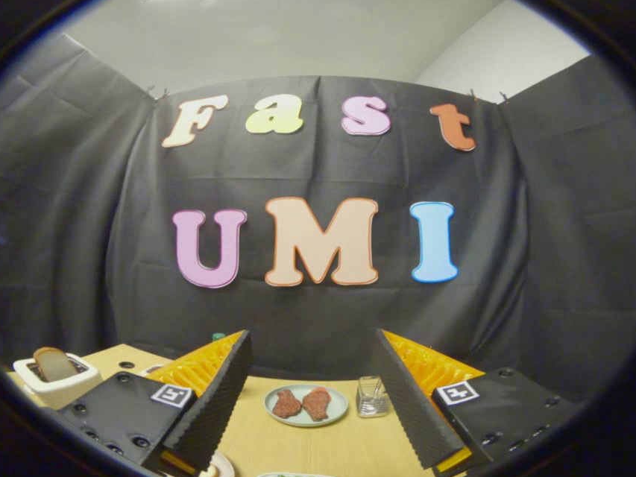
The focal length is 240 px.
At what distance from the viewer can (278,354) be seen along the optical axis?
753mm

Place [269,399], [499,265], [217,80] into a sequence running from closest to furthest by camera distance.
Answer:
[269,399] → [499,265] → [217,80]

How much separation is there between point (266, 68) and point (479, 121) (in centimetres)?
175.1

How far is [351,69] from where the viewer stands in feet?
5.47

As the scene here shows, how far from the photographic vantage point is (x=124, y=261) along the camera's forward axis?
0.79 metres

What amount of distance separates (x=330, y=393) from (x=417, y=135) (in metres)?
1.05

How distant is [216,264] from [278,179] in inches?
15.95

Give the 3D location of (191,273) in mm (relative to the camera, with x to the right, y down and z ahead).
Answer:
(-456, 146, 795)

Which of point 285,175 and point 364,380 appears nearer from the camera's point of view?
point 364,380

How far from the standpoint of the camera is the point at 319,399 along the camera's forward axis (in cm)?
48.7

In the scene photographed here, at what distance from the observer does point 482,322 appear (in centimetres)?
70.4

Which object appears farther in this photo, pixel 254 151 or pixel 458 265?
pixel 254 151

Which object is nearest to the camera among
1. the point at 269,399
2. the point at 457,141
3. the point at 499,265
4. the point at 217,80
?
the point at 269,399

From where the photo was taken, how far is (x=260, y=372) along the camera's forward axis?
2.409 feet

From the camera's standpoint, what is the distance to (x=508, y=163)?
0.79 m

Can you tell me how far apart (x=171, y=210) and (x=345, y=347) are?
2.837 feet

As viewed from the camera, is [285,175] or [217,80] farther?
[217,80]

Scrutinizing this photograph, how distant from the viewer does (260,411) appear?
43.6 centimetres

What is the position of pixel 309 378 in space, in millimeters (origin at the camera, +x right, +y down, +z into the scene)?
(-33, 563, 728)

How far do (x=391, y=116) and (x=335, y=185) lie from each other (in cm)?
43.7

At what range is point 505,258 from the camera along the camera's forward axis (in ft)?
2.42

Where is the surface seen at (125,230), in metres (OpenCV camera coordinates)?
(-0.823, -0.040, 0.809)

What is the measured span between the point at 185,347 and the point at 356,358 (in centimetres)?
64.7
